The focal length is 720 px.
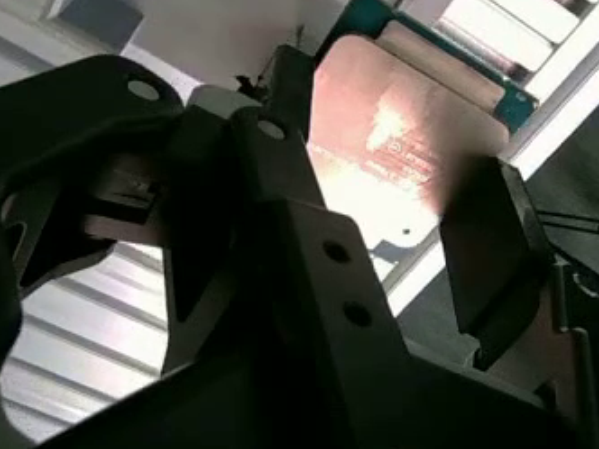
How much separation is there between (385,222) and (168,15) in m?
0.193

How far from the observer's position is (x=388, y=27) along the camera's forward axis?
132 millimetres

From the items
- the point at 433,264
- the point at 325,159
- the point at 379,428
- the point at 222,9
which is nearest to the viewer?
the point at 379,428

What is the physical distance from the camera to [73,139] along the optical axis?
3.59 inches

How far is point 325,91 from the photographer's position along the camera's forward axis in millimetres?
138

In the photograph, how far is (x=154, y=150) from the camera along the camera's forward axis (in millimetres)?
104

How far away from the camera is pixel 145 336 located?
440mm

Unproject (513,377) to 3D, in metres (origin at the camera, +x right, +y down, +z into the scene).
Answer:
(0.033, 0.023, 0.110)

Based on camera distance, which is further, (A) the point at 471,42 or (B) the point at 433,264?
(B) the point at 433,264

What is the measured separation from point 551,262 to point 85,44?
0.711 ft

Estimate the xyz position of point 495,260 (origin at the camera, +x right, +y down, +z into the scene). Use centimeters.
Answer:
(3.7, 0.7, 13.3)

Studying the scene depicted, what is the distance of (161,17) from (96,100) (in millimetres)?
227

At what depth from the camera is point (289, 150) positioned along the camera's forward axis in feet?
0.352

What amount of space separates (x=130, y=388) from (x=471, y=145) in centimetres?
37.4

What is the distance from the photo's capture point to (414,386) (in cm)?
7.4

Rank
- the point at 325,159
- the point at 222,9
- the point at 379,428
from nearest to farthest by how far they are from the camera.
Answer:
1. the point at 379,428
2. the point at 325,159
3. the point at 222,9

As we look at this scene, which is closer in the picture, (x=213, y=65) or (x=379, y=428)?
(x=379, y=428)

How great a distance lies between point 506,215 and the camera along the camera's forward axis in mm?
135

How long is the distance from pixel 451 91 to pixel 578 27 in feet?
0.673

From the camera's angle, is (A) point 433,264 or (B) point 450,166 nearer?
(B) point 450,166

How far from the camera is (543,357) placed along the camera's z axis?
10.4 centimetres

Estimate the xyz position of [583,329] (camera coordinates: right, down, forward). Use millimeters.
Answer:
(41, 15, 101)
